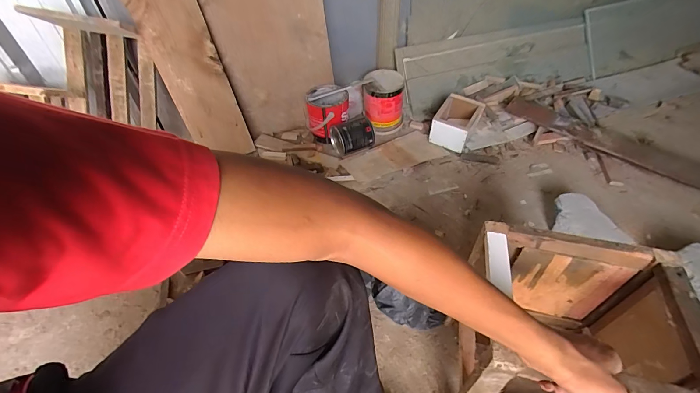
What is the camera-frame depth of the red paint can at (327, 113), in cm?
120.5
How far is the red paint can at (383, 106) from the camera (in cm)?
125.3
